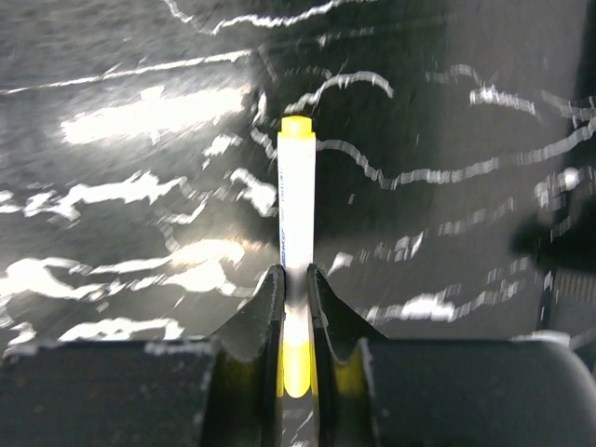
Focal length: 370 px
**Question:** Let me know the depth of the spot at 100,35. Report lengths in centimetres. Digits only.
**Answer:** 12.3

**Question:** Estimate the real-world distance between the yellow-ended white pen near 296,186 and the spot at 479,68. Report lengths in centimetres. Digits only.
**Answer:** 8.1

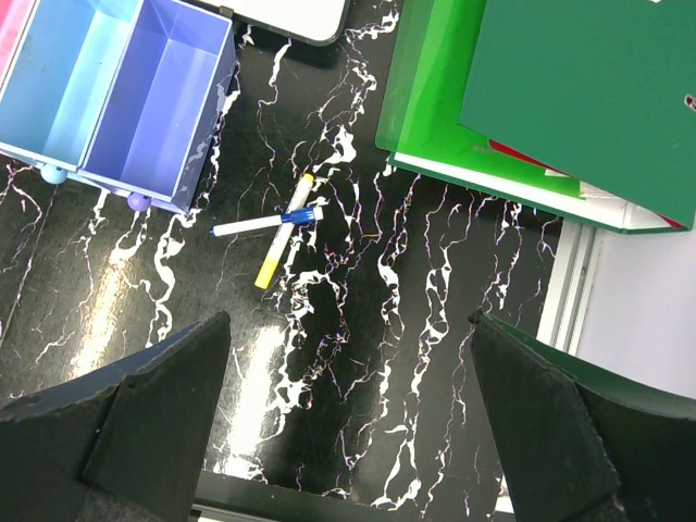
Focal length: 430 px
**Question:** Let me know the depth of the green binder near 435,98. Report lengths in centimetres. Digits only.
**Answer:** 45.5

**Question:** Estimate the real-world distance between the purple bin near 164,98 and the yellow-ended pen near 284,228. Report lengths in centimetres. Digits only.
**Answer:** 17.4

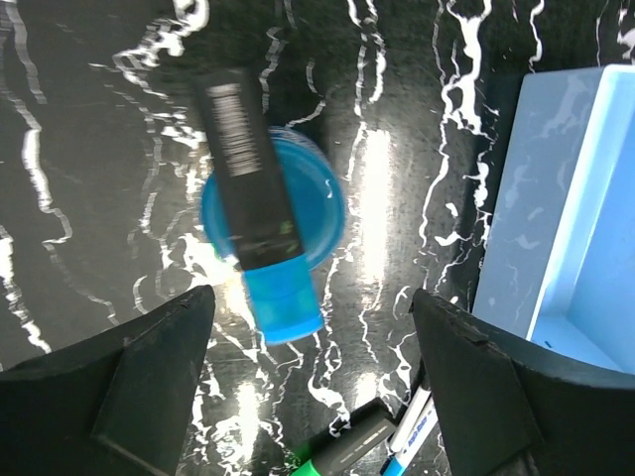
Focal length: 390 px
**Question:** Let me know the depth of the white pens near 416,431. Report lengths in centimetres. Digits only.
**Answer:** 31.3

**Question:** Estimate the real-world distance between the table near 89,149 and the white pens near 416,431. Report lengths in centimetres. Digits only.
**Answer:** 31.1

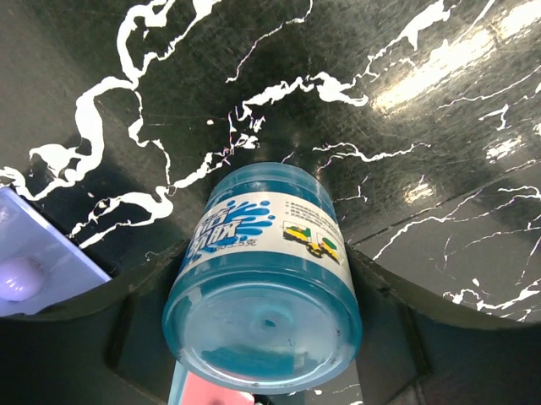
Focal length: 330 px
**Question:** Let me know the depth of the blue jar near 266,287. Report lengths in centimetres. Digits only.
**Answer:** 8.7

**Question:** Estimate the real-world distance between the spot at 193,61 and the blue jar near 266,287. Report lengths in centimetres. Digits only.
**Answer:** 9.3

